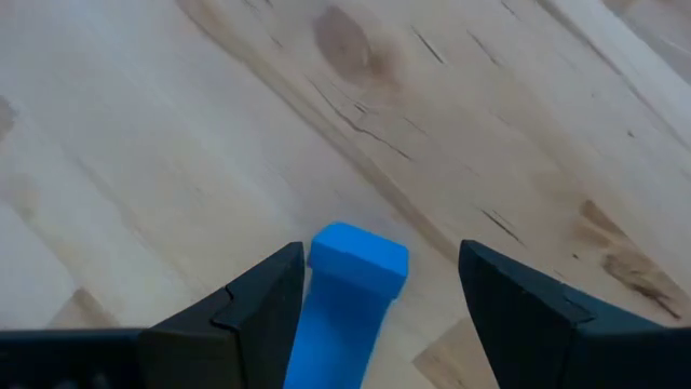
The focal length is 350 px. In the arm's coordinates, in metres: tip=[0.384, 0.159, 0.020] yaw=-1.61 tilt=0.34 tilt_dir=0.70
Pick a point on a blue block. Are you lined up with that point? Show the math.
Blue block: pixel (358, 260)
Where the gripper would land: (389, 247)
Offset right in the image ≈ -0.009 m
Offset up in the image ≈ -0.003 m
Image right, in the arm's axes = (cos(yaw), sin(yaw)) = (cos(-1.61), sin(-1.61)) = (-0.039, -0.999)
Image up, in the arm's axes = (-sin(yaw), cos(yaw)) = (0.999, -0.039)
Move = offset right * image right + offset up * image up = -0.009 * (-0.039, -0.999) + (-0.003) * (0.999, -0.039) = (-0.003, 0.009) m
Goal = tip + move = (0.384, 0.159) + (-0.003, 0.009) = (0.381, 0.168) m
Length of the move = sqrt((-0.003)^2 + 0.009^2) = 0.009 m
Lined up (within 0.02 m)? 0.009 < 0.02, so yes
